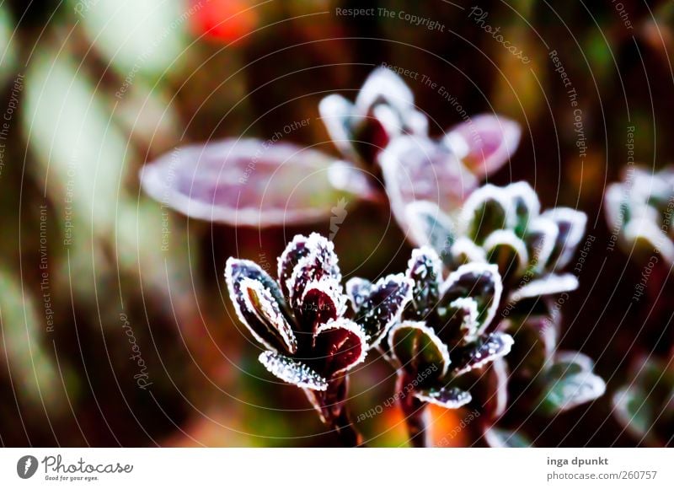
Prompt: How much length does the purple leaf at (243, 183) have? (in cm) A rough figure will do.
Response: 4 cm

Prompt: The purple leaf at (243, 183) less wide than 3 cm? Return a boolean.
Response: True

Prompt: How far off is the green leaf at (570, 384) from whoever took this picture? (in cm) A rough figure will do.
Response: 17 cm

